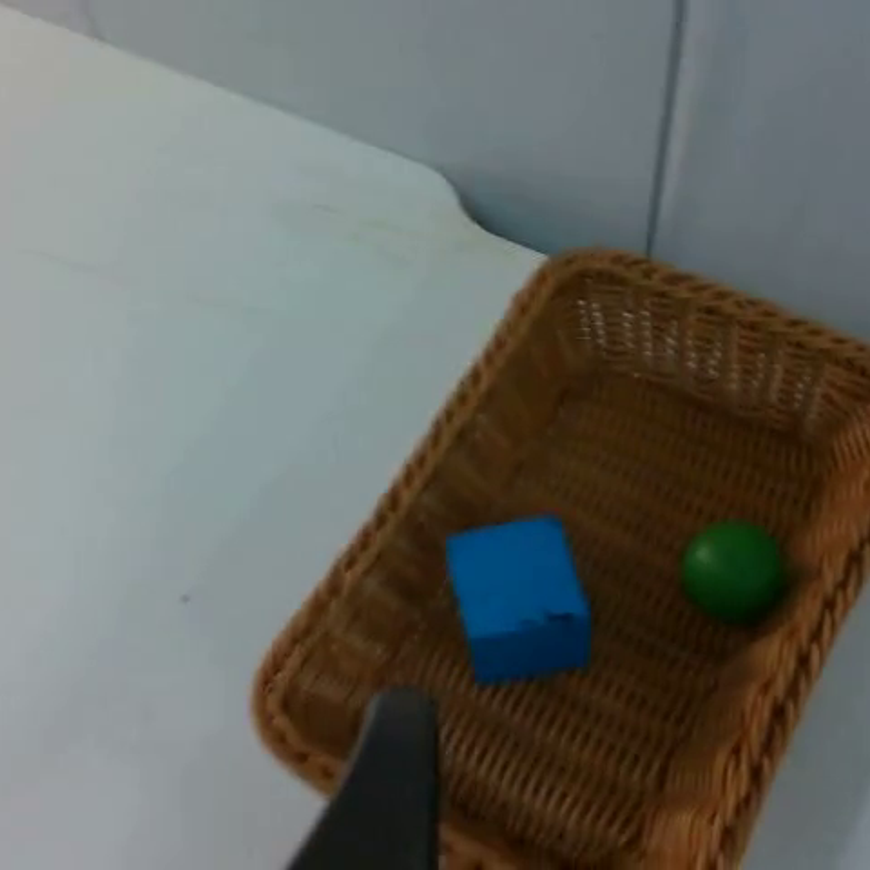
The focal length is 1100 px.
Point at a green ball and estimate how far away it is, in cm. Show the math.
Position in the image: (733, 562)
Edge pixels: (682, 573), (783, 573)
Size in the image = 783 - 682 = 101 px
Physical size ≈ 4.1 cm
Depth = focal length · physical size / size in the image = 1100 · 4.1 / 101 = 44.7 cm
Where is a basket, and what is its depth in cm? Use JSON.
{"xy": [644, 403], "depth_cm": 56.4}
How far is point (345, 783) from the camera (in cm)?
9.5
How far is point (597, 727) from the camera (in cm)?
48.2
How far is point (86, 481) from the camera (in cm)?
59.0
